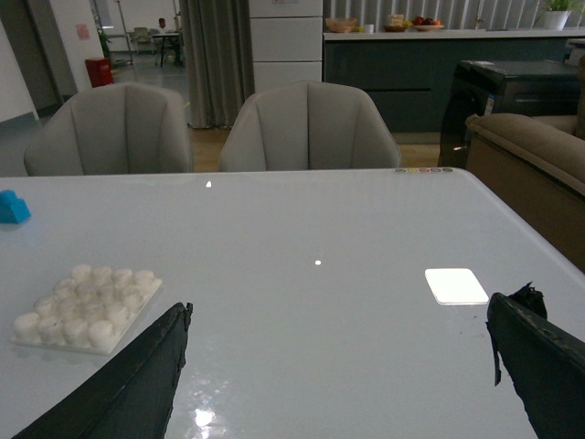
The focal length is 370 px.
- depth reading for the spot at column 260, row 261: 57 cm
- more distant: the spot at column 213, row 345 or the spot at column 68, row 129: the spot at column 68, row 129
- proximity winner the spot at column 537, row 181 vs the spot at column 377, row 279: the spot at column 377, row 279
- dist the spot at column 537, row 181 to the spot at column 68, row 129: 149 cm
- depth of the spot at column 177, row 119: 96 cm
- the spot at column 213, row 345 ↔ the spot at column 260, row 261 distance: 18 cm
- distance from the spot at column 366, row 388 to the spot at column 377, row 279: 18 cm
